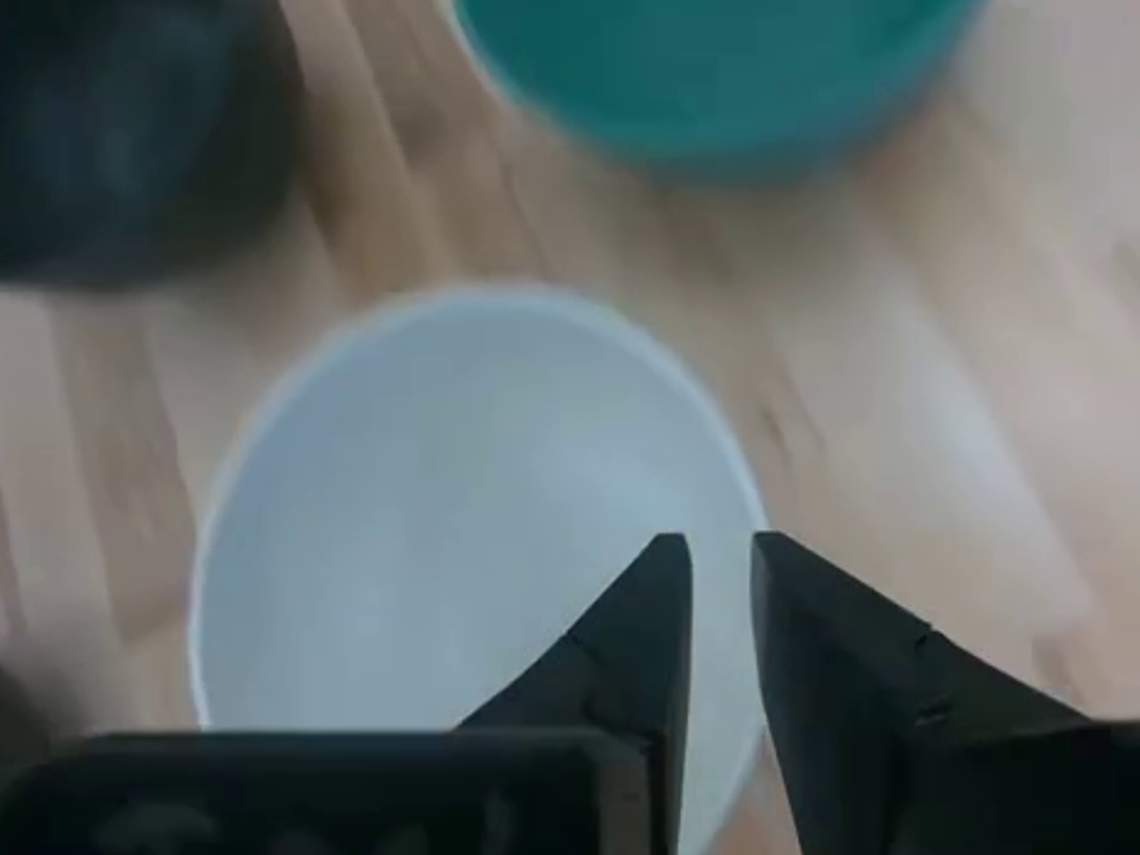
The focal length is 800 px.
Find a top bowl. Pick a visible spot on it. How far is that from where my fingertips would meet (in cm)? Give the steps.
Where the fingertips would meet: pixel (718, 558), depth ≈ 10.9 cm
Top bowl: pixel (718, 74), depth ≈ 26.0 cm
Ahead = object depth - fingertip depth = 26.0 - 10.9 = 15.1 cm
Right of the fingertips ≈ 1.5 cm
Down from the fingertips ≈ -13.2 cm
Total distance = sqrt(ahead^2 + right^2 + down^2) = sqrt(15.1^2 + 1.5^2 + (-13.2)^2) = 20.1 cm
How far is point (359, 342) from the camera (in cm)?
20.0
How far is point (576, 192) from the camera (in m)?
0.273
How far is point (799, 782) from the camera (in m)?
0.084
